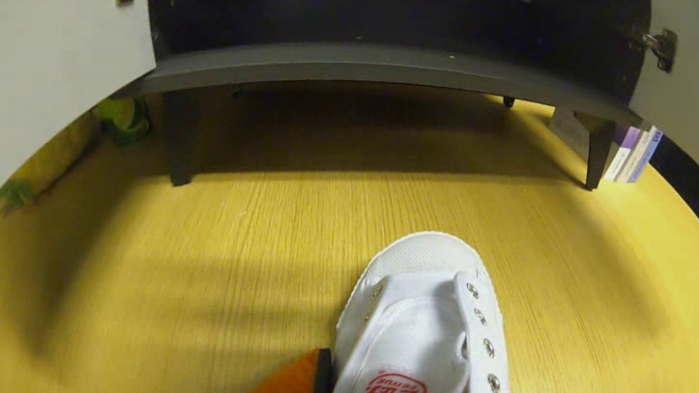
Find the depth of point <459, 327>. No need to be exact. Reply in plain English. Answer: Estimated at 4 inches.
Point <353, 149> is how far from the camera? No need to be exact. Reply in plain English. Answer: About 13 inches from the camera.
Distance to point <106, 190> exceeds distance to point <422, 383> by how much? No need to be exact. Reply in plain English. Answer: Approximately 7 inches.
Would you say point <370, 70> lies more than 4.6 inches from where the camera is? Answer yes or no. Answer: yes
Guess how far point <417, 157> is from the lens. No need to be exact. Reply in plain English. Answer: I'd say 13 inches.
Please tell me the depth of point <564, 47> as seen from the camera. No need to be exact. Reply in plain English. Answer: Roughly 12 inches.
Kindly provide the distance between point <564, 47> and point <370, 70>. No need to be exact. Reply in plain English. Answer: It comes to 13 inches.
